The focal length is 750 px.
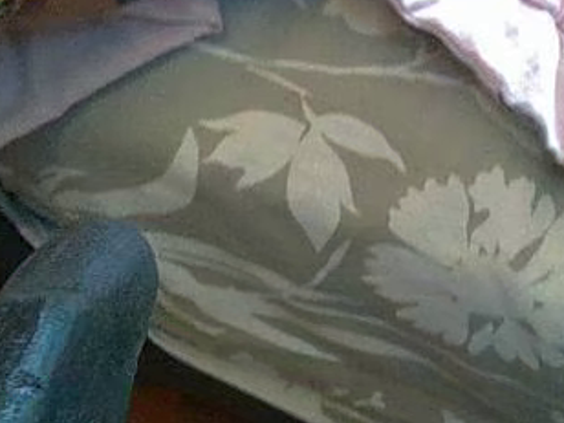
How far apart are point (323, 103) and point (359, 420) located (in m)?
0.23

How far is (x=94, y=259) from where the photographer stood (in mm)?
87

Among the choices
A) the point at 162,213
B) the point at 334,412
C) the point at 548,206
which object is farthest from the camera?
the point at 334,412

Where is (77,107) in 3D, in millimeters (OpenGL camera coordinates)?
(-89, 45, -329)

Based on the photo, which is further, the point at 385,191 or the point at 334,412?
the point at 334,412

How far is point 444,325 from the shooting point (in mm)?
338

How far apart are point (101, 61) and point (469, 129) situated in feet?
0.50

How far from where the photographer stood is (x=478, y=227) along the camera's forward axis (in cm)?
30.2

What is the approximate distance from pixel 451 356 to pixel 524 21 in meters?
0.16

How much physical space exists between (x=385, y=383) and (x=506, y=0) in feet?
0.70

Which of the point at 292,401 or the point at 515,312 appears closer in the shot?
the point at 515,312

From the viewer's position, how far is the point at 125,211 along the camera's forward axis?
36.2cm

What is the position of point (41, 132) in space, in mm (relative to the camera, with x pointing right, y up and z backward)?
(-108, 35, -340)

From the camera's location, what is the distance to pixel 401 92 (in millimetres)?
306

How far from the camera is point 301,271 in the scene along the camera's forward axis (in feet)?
1.14

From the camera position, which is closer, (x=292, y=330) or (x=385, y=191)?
(x=385, y=191)

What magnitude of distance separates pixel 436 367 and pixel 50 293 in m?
0.32

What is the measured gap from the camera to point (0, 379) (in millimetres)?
63

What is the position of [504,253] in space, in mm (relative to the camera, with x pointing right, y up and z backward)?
(91, -18, -301)

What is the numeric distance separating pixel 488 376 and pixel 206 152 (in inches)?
6.82

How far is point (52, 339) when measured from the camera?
0.07m

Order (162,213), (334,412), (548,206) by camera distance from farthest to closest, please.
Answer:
(334,412) → (162,213) → (548,206)

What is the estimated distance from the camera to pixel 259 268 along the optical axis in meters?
0.36
